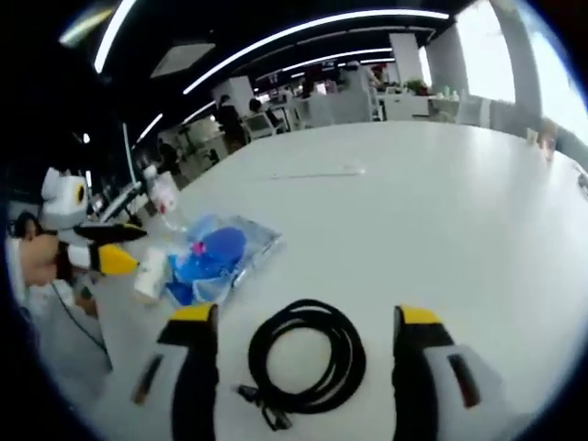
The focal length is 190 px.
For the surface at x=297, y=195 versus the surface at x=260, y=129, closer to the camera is the surface at x=297, y=195.
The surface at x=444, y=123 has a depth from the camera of 24.6in.
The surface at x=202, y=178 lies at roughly 30.7in from the camera.
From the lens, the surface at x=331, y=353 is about 5.5in away.
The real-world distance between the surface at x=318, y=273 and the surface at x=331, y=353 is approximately 3.9in.
